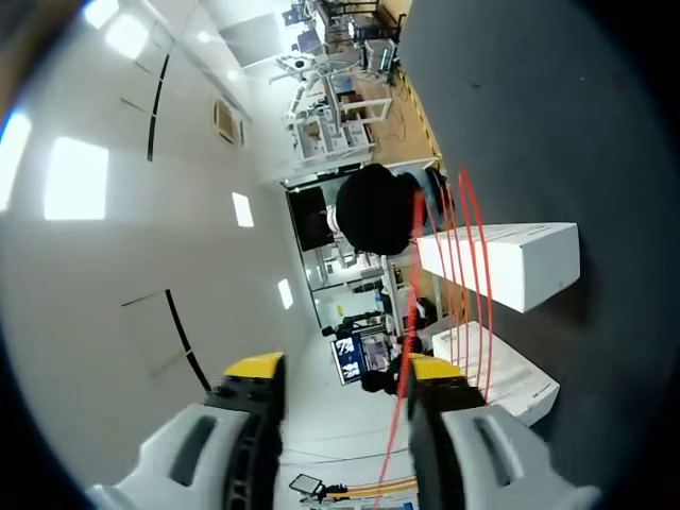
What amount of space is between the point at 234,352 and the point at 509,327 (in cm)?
282.8

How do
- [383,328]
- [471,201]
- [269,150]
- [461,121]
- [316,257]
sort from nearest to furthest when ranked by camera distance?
[461,121] < [471,201] < [383,328] < [269,150] < [316,257]

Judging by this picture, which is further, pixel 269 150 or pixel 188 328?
pixel 269 150

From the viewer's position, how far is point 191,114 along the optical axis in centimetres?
201.8

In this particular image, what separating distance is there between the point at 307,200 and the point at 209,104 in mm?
2673

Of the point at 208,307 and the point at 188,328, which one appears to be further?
the point at 208,307

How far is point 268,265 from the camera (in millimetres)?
4270

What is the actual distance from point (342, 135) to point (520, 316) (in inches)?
180.94

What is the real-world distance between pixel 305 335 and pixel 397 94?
5520 millimetres

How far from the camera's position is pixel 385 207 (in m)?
1.36

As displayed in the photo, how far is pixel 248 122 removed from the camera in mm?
4069

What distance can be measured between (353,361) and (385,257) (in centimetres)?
134.5

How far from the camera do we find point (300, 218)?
2.13 meters

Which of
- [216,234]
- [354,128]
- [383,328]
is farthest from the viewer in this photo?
[354,128]

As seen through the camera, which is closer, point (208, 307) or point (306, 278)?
point (208, 307)

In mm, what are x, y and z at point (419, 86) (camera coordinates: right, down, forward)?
(165, -391, 373)

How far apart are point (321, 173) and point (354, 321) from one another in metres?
4.06

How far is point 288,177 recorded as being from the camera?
15.507ft

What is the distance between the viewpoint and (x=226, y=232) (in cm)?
287.9

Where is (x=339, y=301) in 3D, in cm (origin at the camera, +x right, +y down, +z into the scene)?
(-17.9, 111.2, 600.8)

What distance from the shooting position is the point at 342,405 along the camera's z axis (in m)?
2.93

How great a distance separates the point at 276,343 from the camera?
3689 mm

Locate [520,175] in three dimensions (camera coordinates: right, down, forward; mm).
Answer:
(230, -111, 214)
